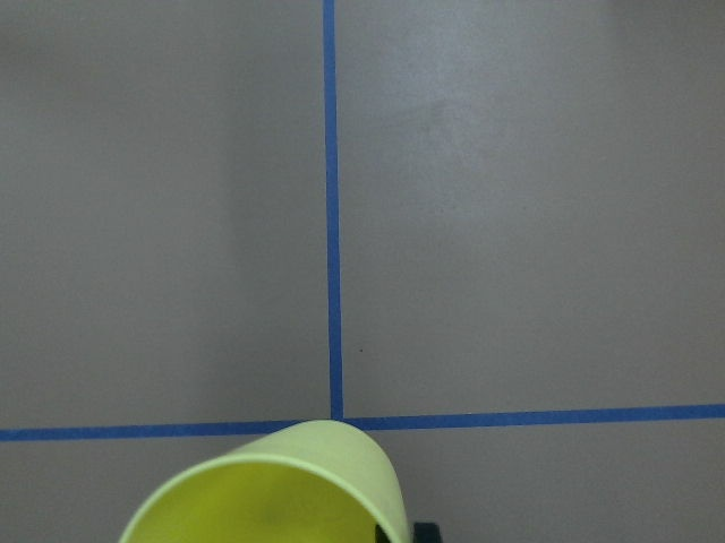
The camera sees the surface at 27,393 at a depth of 43.1 centimeters.
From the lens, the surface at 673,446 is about 38.6 centimeters away.
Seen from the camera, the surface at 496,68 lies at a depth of 44.3 centimeters.
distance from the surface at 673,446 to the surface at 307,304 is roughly 29.6 centimeters
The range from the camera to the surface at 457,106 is 44.0 centimeters.
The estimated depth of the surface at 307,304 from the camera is 42.4 centimeters.
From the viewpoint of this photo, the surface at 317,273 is 42.8 centimeters away.
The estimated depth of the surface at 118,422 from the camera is 42.2 centimeters.
